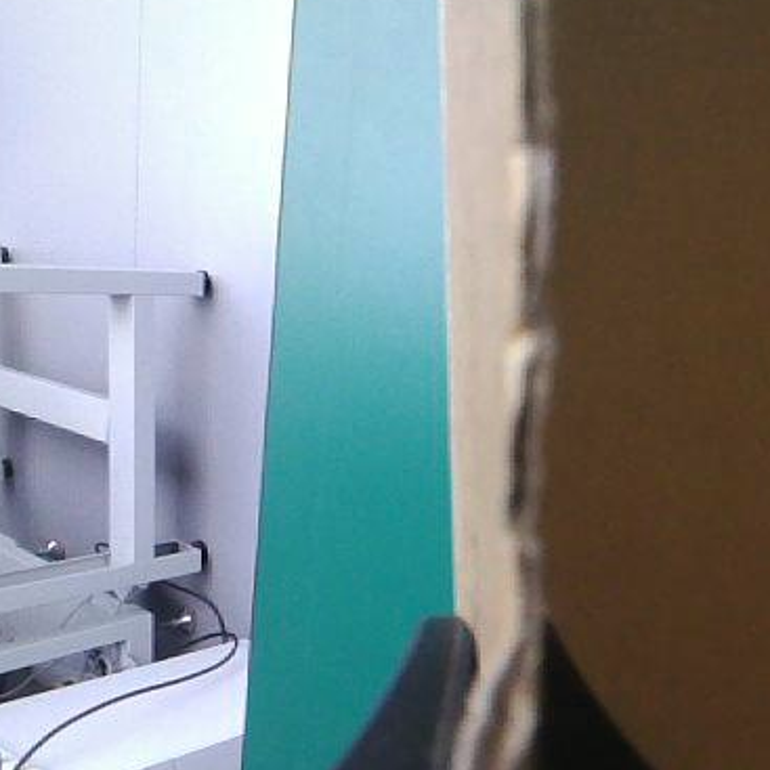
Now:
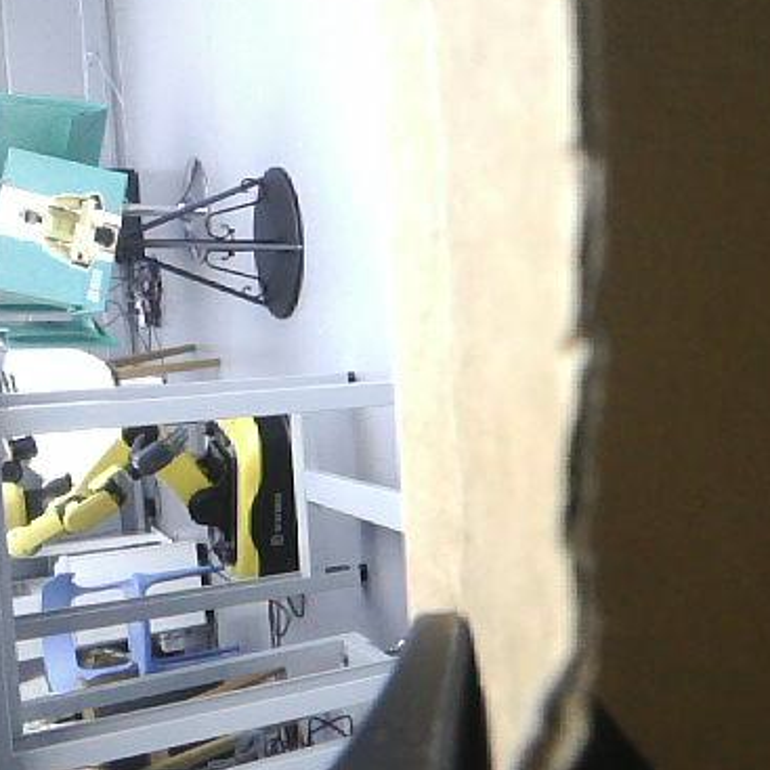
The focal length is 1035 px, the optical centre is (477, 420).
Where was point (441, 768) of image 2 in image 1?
on the gripper
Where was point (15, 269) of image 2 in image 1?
out of view
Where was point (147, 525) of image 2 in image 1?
out of view
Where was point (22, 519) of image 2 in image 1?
out of view
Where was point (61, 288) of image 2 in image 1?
out of view
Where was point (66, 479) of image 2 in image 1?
out of view
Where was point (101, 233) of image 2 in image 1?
out of view
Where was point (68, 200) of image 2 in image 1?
out of view
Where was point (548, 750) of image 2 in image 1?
on the gripper
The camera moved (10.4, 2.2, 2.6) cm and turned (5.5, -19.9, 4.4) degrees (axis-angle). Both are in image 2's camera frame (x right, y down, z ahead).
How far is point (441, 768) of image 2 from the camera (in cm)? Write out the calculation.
In image 1: it moves with the camera, so can't triangulate
Estimated depth ≈ 8.3 cm
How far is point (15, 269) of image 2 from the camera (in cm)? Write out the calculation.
In image 1: out of view, so can't triangulate
Estimated depth ≈ 303.2 cm
